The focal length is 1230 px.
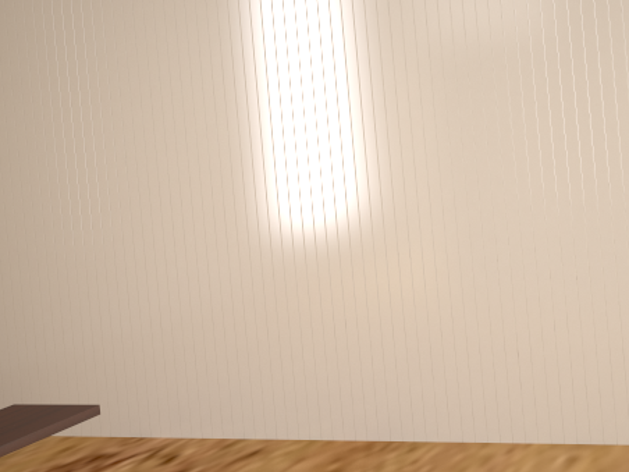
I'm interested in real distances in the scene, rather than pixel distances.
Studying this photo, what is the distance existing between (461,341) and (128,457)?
4.76ft

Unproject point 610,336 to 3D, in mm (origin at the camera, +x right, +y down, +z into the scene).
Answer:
(1089, 372, 4500)

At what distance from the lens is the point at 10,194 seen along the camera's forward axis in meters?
5.65

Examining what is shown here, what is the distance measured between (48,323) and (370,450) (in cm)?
165

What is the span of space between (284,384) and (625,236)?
1563 millimetres

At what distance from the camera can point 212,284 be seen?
5.24 meters

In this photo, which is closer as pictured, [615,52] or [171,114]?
[615,52]

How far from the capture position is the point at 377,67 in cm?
478

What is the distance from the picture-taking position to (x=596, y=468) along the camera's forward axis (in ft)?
14.1

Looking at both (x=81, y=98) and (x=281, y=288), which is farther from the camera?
(x=81, y=98)

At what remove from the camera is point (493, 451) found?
4.65 meters

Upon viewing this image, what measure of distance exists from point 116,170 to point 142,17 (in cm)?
67

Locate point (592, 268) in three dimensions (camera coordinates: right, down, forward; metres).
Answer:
(1.02, 0.12, 4.50)

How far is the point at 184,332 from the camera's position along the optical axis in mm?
5333

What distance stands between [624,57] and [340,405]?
180 cm

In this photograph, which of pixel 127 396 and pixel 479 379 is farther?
pixel 127 396

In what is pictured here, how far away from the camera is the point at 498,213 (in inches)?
182

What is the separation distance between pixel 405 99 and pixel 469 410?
1224 mm

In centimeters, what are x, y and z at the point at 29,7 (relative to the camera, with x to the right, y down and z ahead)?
(-124, -100, 549)

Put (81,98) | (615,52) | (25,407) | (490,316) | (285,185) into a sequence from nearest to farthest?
(25,407), (615,52), (490,316), (285,185), (81,98)

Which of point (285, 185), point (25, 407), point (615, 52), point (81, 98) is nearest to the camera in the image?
point (25, 407)

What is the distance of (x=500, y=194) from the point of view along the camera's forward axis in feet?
15.2

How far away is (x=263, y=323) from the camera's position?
5.16 meters
